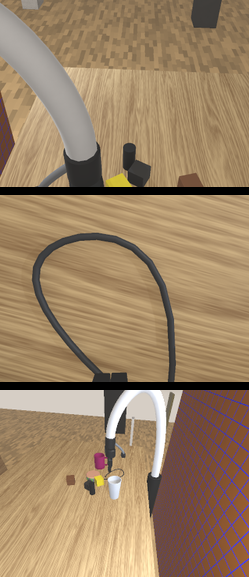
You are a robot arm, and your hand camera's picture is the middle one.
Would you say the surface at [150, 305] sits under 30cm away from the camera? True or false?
True

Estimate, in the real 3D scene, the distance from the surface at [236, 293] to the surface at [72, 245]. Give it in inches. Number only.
5.1

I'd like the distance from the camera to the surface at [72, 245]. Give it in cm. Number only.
12.9

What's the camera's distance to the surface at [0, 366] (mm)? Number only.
144

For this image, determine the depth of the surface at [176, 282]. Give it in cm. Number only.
13.3

